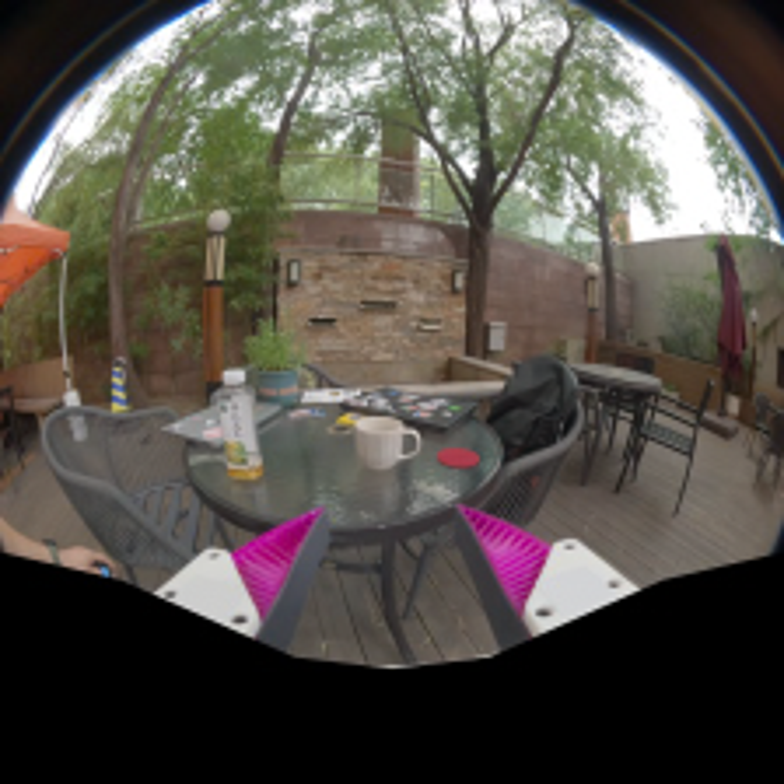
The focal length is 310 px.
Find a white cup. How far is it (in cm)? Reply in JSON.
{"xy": [379, 439], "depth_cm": 52.4}
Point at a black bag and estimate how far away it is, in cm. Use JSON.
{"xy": [537, 404], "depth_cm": 84.0}
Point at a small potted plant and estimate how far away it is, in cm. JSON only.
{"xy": [274, 355], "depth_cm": 86.6}
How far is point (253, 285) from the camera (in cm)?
267.4
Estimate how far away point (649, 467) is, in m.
1.818
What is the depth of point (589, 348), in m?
4.066
